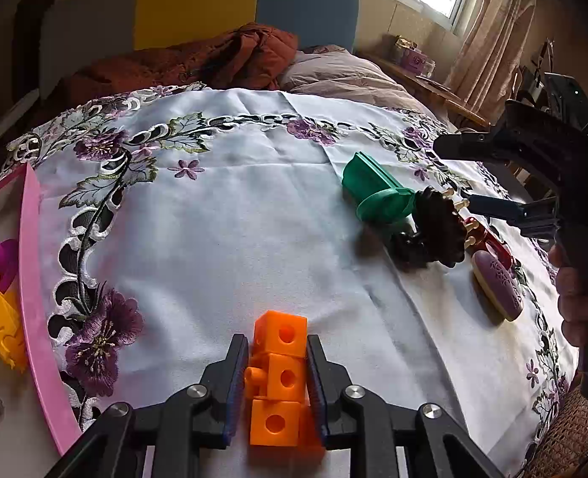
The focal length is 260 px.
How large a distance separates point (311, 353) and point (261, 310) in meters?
0.04

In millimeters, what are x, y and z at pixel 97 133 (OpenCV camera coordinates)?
(-214, -128, 212)

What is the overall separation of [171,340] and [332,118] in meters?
0.32

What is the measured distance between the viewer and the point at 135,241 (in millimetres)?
138

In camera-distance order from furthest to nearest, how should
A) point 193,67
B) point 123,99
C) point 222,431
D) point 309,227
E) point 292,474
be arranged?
point 193,67, point 123,99, point 309,227, point 292,474, point 222,431

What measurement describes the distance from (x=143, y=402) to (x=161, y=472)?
0.07 metres

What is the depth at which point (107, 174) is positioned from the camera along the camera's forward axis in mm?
180

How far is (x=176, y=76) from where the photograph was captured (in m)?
0.43

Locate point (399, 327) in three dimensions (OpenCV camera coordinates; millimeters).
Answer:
(67, 53, 146)

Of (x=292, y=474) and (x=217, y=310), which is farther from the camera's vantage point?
(x=217, y=310)

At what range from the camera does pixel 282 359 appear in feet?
0.32

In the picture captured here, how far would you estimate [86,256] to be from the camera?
0.433 feet

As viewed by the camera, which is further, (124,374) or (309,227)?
(309,227)

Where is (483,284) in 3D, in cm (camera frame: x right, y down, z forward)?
(16.9, 3.4, 18.3)

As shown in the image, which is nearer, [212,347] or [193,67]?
[212,347]

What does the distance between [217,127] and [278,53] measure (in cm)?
42.1

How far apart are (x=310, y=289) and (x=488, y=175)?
1.572ft

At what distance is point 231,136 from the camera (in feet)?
0.78

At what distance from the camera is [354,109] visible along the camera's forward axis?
373 mm

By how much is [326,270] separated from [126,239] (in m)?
0.13

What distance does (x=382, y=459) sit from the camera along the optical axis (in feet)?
0.14

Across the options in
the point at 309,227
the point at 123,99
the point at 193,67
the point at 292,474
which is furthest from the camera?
the point at 193,67

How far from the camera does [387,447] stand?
0.05 m
